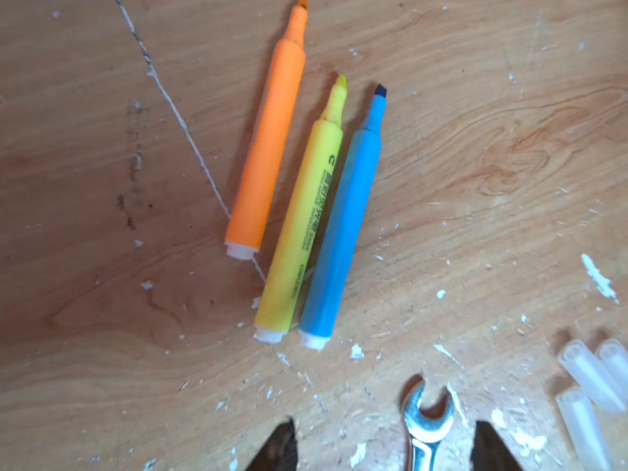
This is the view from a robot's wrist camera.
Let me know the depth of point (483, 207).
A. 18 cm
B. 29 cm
A.

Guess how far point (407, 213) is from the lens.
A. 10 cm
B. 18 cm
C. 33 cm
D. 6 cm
B.

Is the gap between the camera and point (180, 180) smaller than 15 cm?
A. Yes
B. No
B.

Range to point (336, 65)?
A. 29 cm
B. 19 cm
B.

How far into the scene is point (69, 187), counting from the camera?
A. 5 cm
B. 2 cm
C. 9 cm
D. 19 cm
D.

